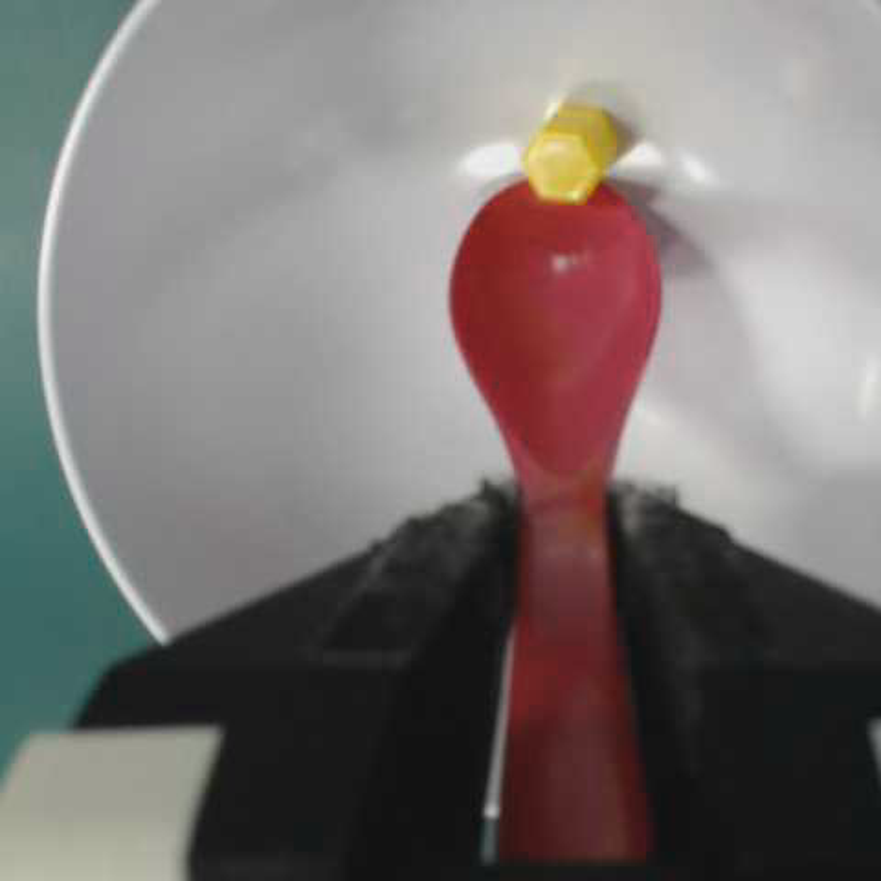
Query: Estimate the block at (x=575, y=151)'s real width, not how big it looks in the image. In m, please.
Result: 0.013 m
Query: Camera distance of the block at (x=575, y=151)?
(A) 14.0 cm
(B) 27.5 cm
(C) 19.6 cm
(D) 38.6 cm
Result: C
